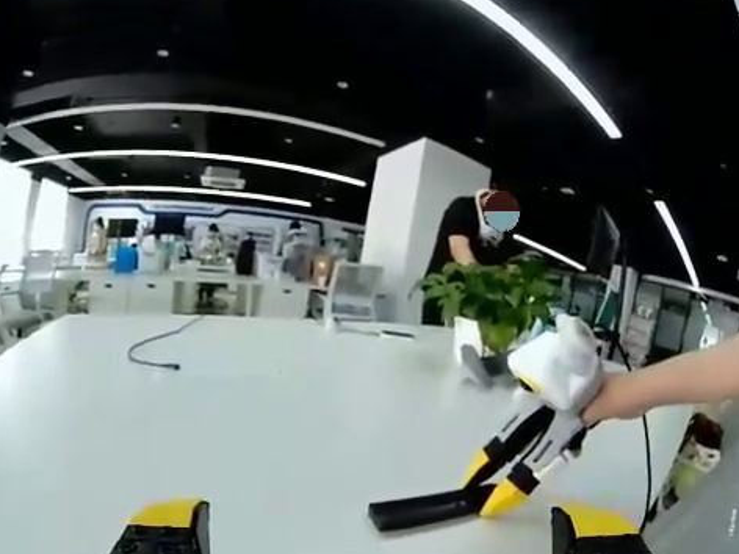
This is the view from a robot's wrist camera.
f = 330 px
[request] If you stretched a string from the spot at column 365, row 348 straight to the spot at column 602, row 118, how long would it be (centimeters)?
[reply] 233.0 cm
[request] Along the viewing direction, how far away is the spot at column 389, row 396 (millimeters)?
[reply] 556 mm
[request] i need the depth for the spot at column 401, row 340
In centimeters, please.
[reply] 106.4 cm
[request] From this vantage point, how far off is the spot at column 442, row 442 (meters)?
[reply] 0.404 m
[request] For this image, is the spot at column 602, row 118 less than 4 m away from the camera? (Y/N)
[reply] Y
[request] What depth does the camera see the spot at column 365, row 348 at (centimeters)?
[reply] 88.4 cm
